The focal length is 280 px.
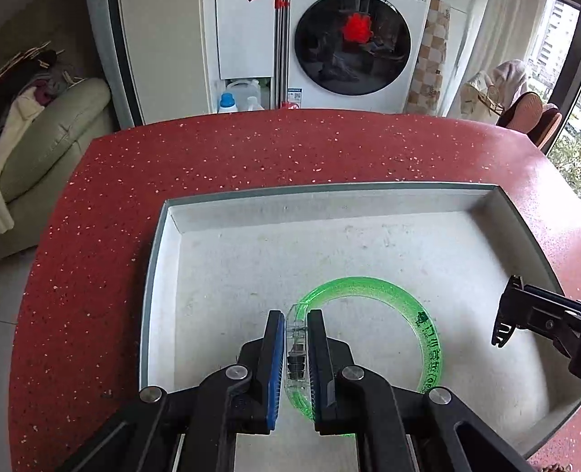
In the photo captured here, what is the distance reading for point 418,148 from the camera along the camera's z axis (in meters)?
0.299

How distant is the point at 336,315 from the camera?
0.548 feet

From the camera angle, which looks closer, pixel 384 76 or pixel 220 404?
pixel 220 404

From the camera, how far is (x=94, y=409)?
0.397 feet

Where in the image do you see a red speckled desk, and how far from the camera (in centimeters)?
(248, 150), 27.9 centimeters

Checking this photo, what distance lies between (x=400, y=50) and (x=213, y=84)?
31.24 inches

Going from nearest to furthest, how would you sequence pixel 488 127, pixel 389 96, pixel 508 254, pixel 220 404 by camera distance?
pixel 220 404
pixel 508 254
pixel 488 127
pixel 389 96

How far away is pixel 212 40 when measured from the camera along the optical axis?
84.3cm

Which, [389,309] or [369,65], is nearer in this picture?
[389,309]

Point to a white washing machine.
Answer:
(357,32)

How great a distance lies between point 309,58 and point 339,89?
0.661 ft

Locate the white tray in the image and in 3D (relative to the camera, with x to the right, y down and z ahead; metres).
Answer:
[384, 218], at (0.077, -0.015, 0.219)

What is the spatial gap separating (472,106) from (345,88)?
55.2 centimetres

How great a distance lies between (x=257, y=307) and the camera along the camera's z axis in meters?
0.169

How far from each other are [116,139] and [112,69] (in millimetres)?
679

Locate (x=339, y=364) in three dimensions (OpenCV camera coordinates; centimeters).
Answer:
(1.6, 4.1, 8.2)

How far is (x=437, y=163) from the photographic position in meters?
0.283

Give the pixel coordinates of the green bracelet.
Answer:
[384, 295]

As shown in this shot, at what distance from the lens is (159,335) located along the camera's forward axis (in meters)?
0.135

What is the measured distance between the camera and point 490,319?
6.45 inches

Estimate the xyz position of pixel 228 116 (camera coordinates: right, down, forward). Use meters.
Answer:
(-0.078, -0.151, 0.324)
